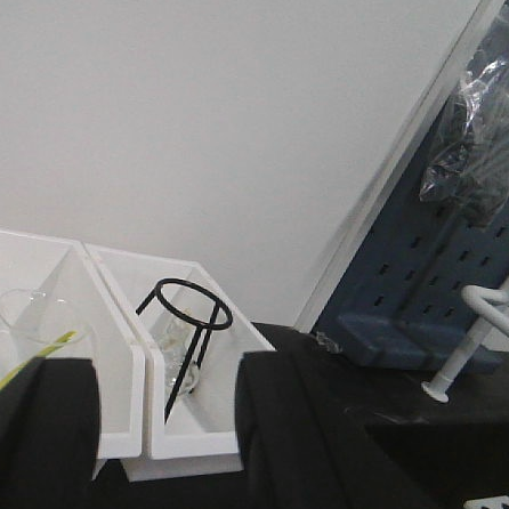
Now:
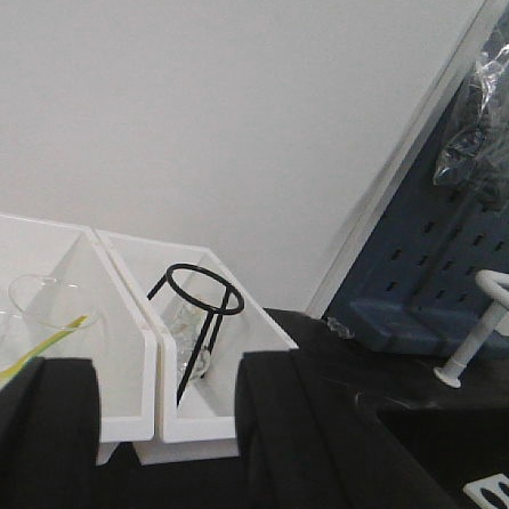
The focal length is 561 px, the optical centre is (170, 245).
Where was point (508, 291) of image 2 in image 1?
[494, 306]
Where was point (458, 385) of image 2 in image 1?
[445, 399]
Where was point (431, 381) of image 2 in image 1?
[419, 396]
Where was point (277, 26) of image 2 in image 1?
[266, 45]
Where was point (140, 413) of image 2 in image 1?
[128, 430]
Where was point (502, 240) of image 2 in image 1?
[488, 255]
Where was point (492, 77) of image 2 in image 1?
[476, 95]
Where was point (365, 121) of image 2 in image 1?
[352, 138]
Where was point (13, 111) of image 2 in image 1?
[3, 126]
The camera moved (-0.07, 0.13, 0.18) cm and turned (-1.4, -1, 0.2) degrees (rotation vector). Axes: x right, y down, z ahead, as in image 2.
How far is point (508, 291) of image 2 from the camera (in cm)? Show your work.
In image 1: (494, 306)
Lens distortion: small
With the camera's turn undone = (494, 306) rotated by (1.4, 1, -0.2) degrees = (507, 292)
Shift in x = 507 - 508 = -1 px, too small to triangulate
Depth ≈ 74.1 cm
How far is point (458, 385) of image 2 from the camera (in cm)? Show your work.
In image 1: (445, 399)
Lens distortion: small
With the camera's turn undone = (445, 399) rotated by (1.4, 1, -0.2) degrees = (456, 385)
Shift in x = 456 - 458 = -2 px, too small to triangulate
Depth ≈ 88.8 cm
